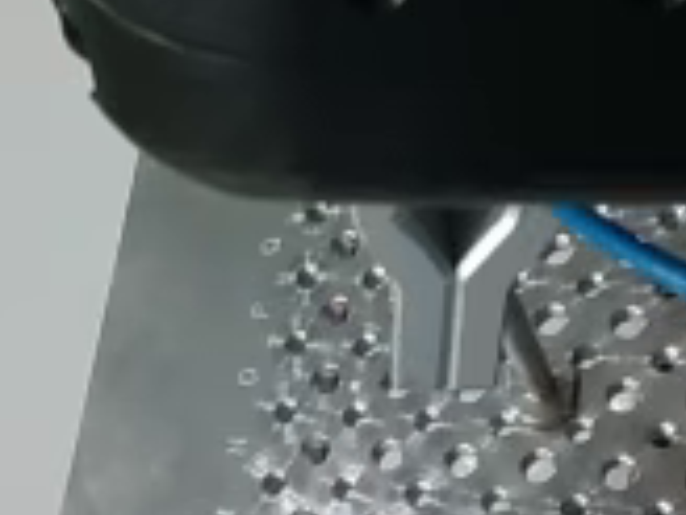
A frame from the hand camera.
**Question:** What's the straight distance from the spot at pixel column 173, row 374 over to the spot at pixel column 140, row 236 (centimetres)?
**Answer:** ~4.7 centimeters

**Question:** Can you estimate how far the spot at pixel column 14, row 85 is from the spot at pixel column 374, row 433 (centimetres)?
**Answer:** ~107.5 centimeters

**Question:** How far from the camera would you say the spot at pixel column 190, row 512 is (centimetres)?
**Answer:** ~34.3 centimeters

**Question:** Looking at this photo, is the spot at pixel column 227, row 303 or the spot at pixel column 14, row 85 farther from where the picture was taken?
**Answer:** the spot at pixel column 14, row 85

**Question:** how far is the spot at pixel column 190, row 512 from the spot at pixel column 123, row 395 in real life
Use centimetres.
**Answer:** ~4.2 centimeters

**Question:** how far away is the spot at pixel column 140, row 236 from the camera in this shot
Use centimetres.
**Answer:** ~38.3 centimeters

